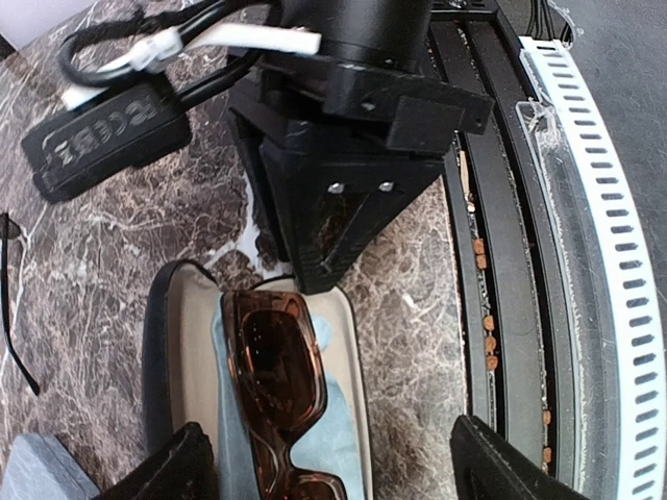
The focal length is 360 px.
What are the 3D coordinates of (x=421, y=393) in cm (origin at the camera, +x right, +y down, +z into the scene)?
(4.7, 6.9, 16.0)

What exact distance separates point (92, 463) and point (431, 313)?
233mm

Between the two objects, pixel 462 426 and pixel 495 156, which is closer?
pixel 462 426

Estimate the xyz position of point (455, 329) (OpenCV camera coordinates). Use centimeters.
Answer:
(6.5, 3.9, 16.7)

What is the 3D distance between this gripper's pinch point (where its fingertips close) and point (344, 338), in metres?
0.082

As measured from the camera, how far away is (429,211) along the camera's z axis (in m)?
0.187

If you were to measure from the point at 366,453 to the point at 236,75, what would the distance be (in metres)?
0.170

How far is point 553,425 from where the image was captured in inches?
5.57

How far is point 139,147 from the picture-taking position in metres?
0.088

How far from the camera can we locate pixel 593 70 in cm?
19.5

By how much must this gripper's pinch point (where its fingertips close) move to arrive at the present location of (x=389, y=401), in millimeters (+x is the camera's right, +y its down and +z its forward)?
(29, 19, 69)

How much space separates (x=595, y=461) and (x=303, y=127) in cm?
20.8

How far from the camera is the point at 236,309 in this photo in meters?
0.147

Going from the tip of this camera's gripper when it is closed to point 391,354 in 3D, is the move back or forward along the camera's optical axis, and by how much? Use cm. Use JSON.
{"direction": "forward", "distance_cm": 7.6}

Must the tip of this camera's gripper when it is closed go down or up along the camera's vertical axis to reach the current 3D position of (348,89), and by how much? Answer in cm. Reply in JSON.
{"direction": "up", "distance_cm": 9.2}

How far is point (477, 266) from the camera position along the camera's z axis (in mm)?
177

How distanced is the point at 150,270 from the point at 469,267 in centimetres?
18.6

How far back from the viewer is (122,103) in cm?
7.9

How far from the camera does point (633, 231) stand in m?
0.158

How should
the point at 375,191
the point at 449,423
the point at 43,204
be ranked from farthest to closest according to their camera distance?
the point at 43,204 > the point at 449,423 > the point at 375,191

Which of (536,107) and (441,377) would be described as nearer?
(441,377)

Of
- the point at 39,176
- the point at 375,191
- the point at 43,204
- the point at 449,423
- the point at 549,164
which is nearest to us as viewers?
the point at 39,176

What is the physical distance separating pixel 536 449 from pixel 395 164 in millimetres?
155

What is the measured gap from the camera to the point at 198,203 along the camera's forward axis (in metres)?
0.213

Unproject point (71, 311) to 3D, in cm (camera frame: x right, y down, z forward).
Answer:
(-18.0, 4.3, 20.7)

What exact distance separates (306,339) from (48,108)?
387 millimetres

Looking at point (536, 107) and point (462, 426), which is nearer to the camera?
point (462, 426)
